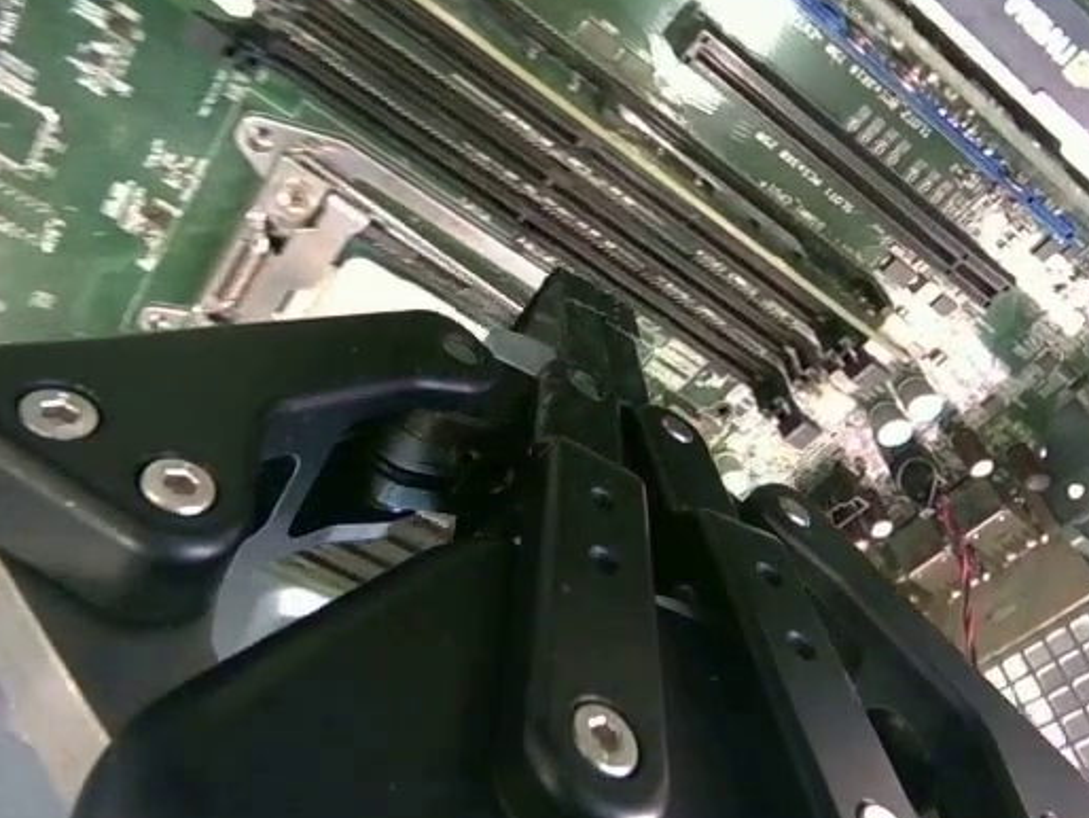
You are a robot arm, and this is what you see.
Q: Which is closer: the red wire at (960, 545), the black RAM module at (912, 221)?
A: The black RAM module
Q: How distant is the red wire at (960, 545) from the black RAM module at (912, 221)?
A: 9.0 cm
